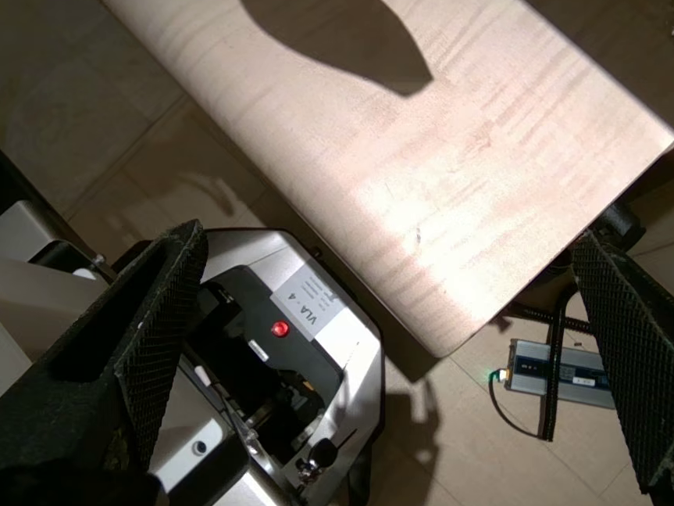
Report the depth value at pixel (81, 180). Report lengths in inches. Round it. 48 inches
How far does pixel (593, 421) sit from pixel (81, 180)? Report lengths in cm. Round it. 127 centimetres
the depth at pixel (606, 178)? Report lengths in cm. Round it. 32 centimetres
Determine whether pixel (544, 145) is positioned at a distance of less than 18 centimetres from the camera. no
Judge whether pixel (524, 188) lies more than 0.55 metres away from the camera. no
